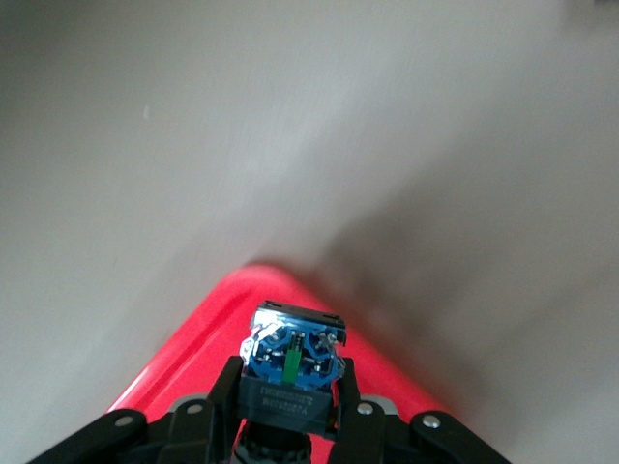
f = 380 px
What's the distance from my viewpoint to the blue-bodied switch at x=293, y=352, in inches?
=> Approx. 5.0 in.
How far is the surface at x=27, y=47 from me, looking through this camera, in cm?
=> Approx. 26.5 cm.
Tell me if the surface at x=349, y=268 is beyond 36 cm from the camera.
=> No.
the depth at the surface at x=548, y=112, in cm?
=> Approx. 25.1 cm.
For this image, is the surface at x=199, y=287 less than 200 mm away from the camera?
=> No.
